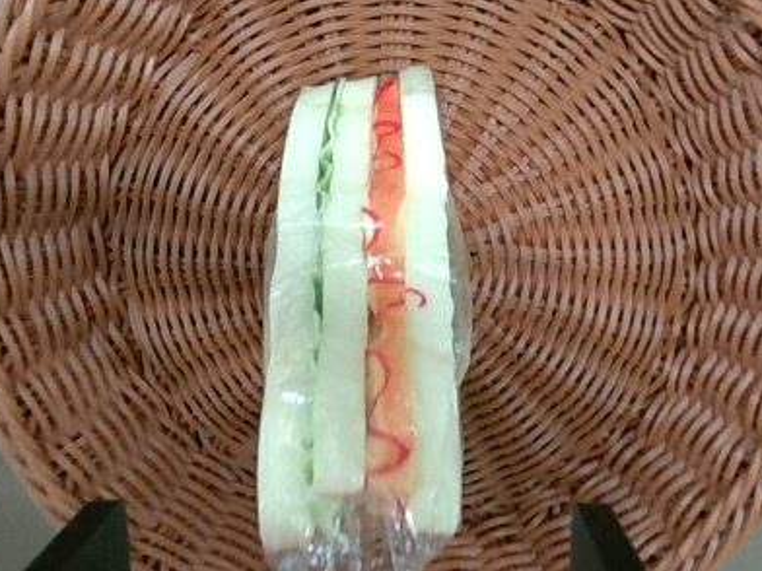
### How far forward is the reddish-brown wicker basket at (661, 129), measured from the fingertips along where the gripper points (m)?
0.120

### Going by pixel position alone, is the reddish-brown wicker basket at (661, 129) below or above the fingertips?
above

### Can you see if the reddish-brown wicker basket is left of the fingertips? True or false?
false

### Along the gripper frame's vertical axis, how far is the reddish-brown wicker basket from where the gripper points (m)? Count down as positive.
-0.085

